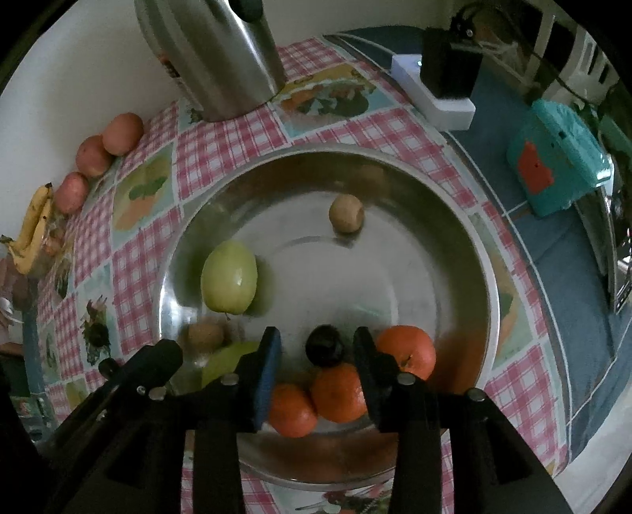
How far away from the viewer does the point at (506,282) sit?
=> 14.2 cm
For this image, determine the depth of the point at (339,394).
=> 11.9 cm
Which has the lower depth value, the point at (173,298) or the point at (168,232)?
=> the point at (173,298)
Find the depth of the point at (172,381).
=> 13.9 cm
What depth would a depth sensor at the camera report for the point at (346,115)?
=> 19.8 cm
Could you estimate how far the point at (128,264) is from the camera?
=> 20.8 cm
